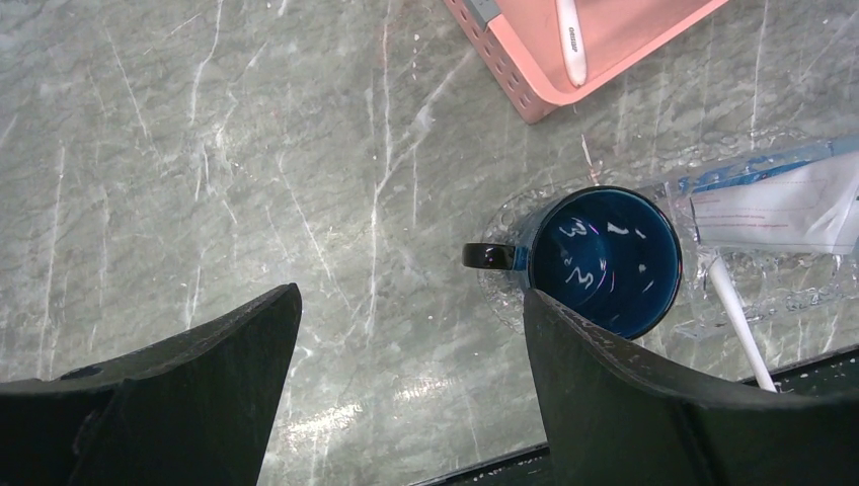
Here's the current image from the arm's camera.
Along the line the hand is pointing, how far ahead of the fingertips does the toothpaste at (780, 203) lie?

6.3 centimeters

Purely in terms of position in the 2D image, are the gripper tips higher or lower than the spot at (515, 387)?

higher

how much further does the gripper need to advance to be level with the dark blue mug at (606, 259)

10.4 centimeters

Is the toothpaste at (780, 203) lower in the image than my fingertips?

no

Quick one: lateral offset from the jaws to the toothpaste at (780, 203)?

16.9 centimeters to the right

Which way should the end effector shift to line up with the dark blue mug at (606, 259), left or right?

right

